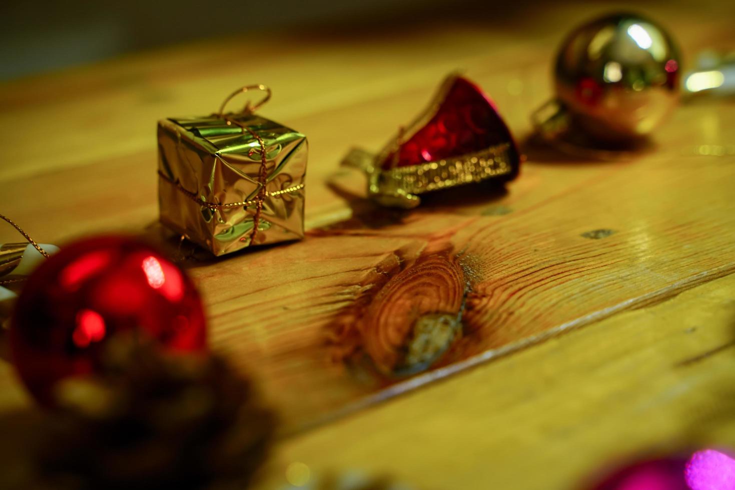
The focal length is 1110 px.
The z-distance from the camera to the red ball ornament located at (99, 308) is 180mm.
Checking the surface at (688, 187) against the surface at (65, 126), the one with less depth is the surface at (688, 187).
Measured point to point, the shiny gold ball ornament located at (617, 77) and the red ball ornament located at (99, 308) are 156mm apart.
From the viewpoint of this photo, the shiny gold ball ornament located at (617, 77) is 281mm away.
